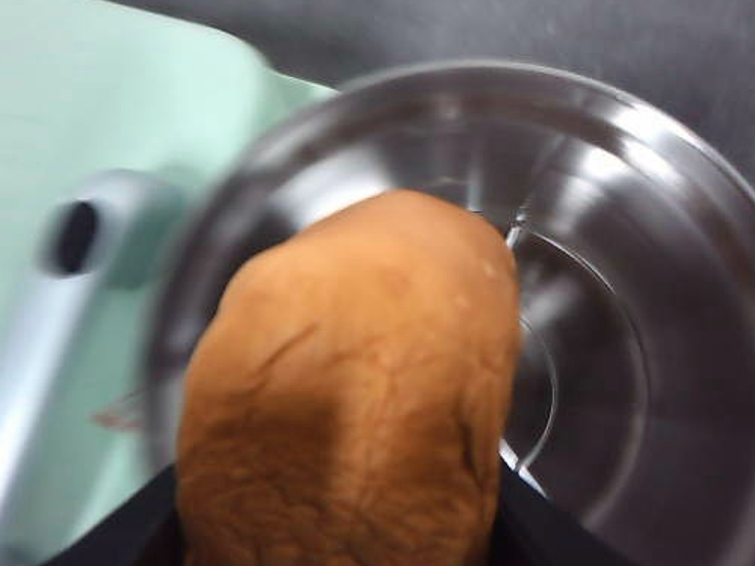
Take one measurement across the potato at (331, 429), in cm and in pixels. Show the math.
Real size ≈ 4.2 cm
Endpoints: (178, 429), (503, 429)
Size in the image = 503 - 178 = 325 px
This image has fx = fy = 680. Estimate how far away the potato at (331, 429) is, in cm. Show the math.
Depth = focal length · real size / size in the image = 680 · 4.2 / 325 = 8.8 cm
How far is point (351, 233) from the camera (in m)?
0.089
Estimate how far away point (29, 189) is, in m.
0.233
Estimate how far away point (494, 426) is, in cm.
8.5
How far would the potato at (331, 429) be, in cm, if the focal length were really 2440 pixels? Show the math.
Depth = focal length · real size / size in the image = 2440 · 4.2 / 325 = 31.5 cm
